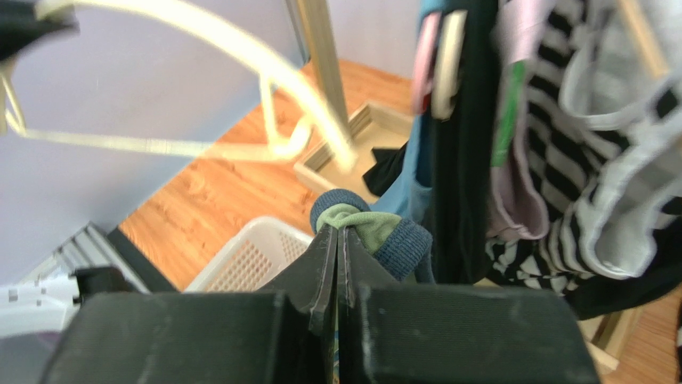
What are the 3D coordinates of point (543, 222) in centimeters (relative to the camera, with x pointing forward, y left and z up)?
(31.5, -19.1, -2.9)

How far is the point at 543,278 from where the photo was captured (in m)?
0.424

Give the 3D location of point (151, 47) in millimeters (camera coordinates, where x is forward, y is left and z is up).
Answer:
(708, 386, 299)

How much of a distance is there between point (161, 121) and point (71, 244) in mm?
328

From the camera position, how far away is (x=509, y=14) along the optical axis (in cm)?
20.2

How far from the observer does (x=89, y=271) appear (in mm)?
504

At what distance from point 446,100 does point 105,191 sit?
799mm

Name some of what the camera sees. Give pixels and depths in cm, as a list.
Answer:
- basket [249, 256]: 56.2 cm

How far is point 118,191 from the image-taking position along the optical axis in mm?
778

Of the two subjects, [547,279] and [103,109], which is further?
[103,109]

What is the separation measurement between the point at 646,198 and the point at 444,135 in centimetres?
13.6

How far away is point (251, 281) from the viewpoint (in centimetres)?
57.9

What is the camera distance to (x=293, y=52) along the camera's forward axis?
101.2cm

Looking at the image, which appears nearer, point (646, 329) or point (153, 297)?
point (153, 297)

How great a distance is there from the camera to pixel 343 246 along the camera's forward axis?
113mm

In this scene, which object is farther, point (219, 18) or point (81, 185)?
point (219, 18)

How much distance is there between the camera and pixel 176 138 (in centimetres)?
82.7
